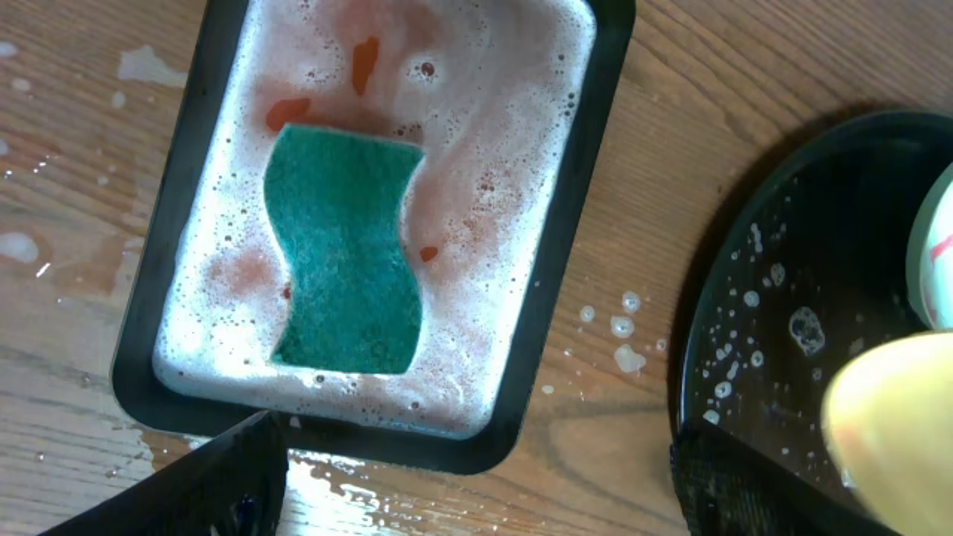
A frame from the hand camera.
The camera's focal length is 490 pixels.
- the green sponge forward offset from the fingertips along the tool axis: 134 mm
- L/R of the green sponge w.r.t. gripper: left
